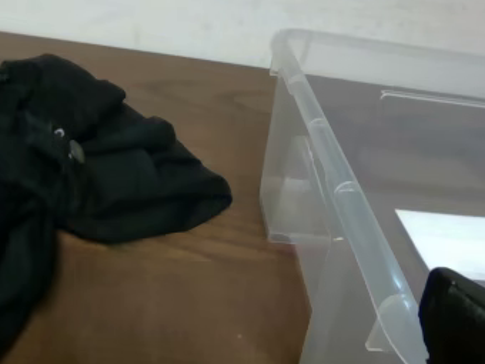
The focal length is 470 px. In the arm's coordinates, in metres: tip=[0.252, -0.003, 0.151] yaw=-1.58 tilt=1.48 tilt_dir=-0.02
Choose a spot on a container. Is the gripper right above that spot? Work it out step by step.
Container: pixel (455, 159)
Going straight down, the gripper lands: below the image
Error right in the image ~ 0.252 m
Error up in the image ~ 0.267 m
Image right, in the arm's axes = (cos(yaw), sin(yaw)) = (cos(-1.58), sin(-1.58)) = (-0.009, -1.000)
Image up, in the arm's axes = (-sin(yaw), cos(yaw)) = (1.000, -0.009)
Move = error right * image right + error up * image up = 0.252 * (-0.009, -1.000) + 0.267 * (1.000, -0.009) = (0.265, -0.254) m
Target = tip + move = (0.252, -0.003) + (0.265, -0.254) = (0.517, -0.257) m
Length of the move = sqrt(0.265**2 + (-0.254)**2) = 0.367 m
Lined up (within 0.02 m)? 0.367 >= 0.02, so no
